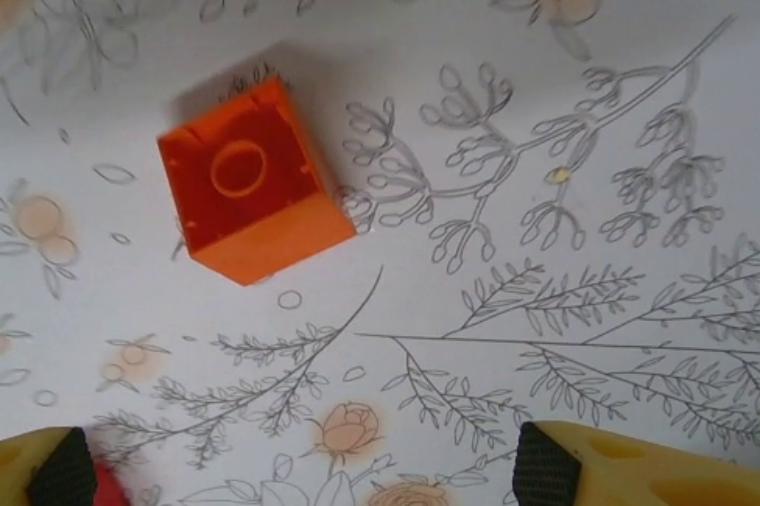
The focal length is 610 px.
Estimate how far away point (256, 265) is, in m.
0.14
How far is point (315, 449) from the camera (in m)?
0.18
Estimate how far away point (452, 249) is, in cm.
16.0
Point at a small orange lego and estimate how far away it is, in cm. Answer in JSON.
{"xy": [259, 212], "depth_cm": 12.5}
